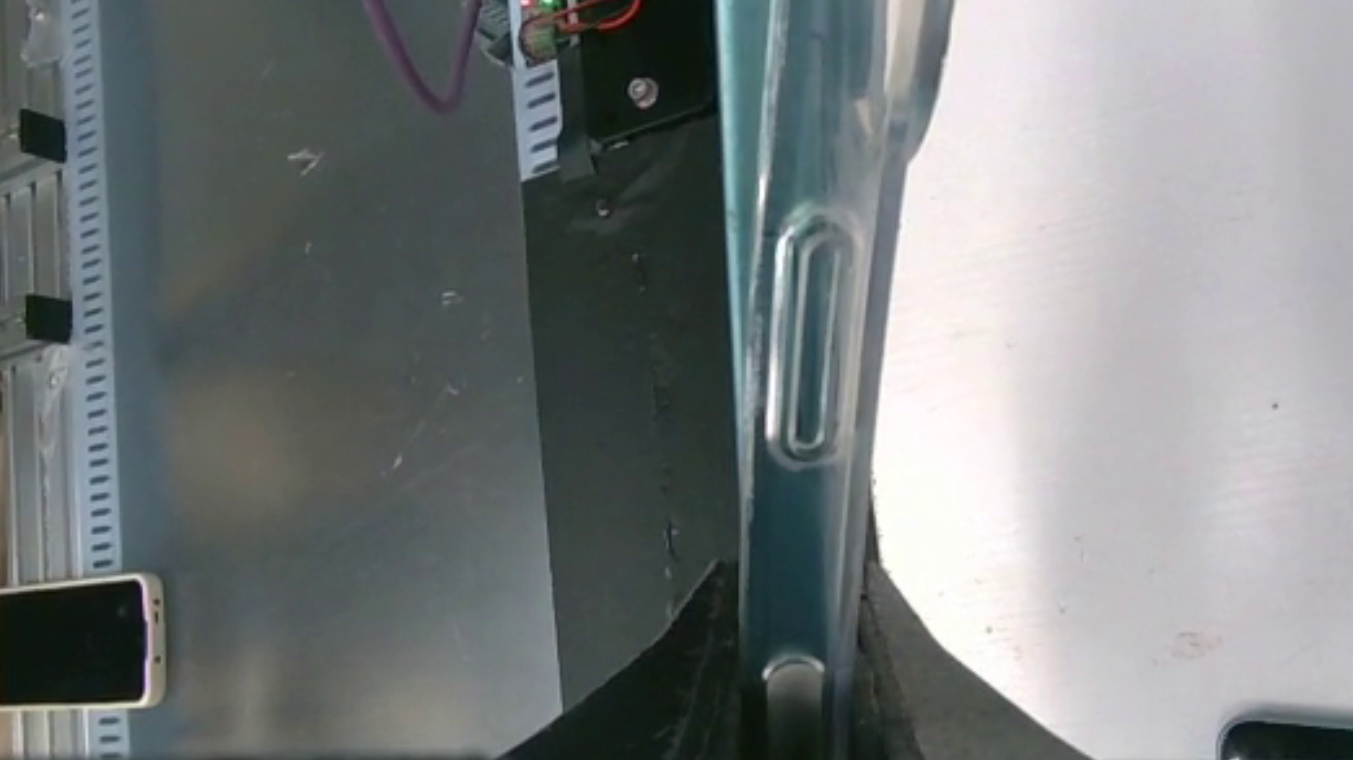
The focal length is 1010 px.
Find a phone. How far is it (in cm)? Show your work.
Position in the image: (84, 641)
Edges: (76, 581), (79, 705)
Apparent size = sqrt((79 - 76)^2 + (705 - 581)^2) = 124 px
Real size: about 7.4 cm
Depth = focal length * real size / apparent size = 1010 * 7.4 / 124 = 60.3 cm
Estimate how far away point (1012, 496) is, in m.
0.386
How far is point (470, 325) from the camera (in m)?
0.505
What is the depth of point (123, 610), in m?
0.587
